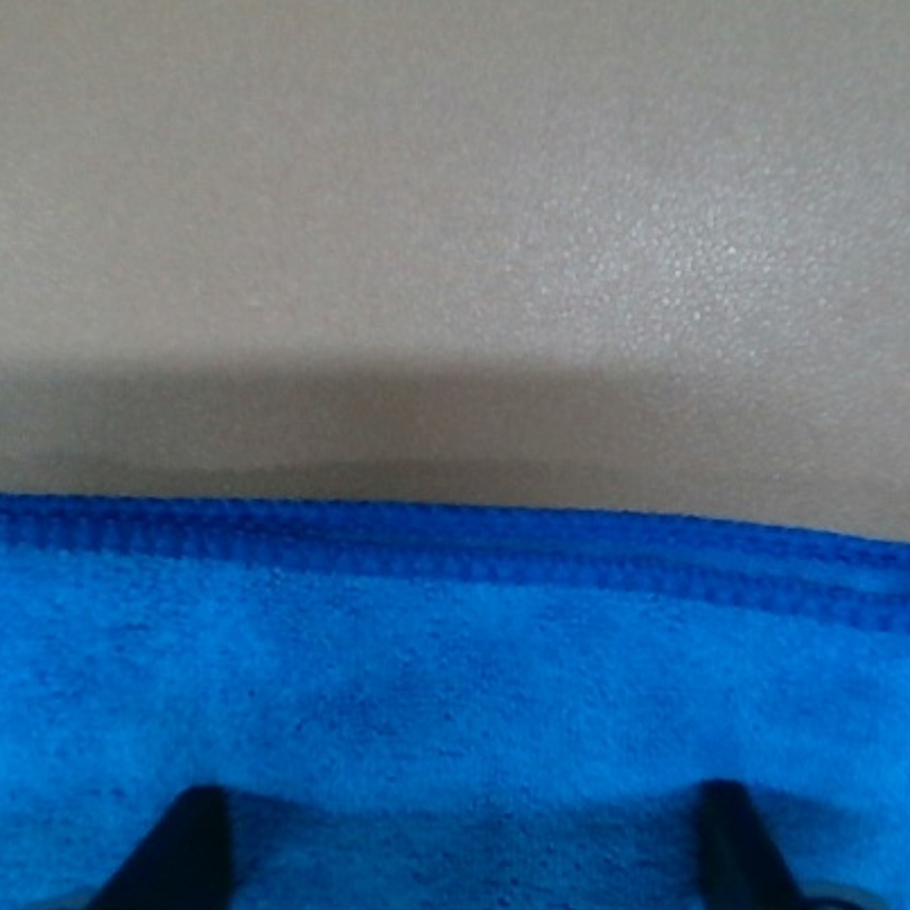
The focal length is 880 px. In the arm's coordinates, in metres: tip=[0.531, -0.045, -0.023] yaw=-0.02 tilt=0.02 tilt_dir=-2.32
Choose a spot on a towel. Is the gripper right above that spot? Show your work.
Towel: pixel (459, 712)
Going straight down, the gripper lands at: (465, 809)
Gap right in the image: about 0.001 m
Gap up in the image: about 0.028 m
Image right, in the arm's axes = (cos(yaw), sin(yaw)) = (cos(-0.02), sin(-0.02)) = (1.000, -0.020)
Image up, in the arm's axes = (-sin(yaw), cos(yaw)) = (0.020, 1.000)
Move = gap right * image right + gap up * image up = 0.001 * (1.000, -0.020) + 0.028 * (0.020, 1.000) = (0.002, 0.028) m
Goal = tip + move = (0.531, -0.045) + (0.002, 0.028) = (0.533, -0.017) m
Length of the move = sqrt(0.002^2 + 0.028^2) = 0.028 m
Lined up (within 0.02 m)? 0.028 >= 0.02, so no
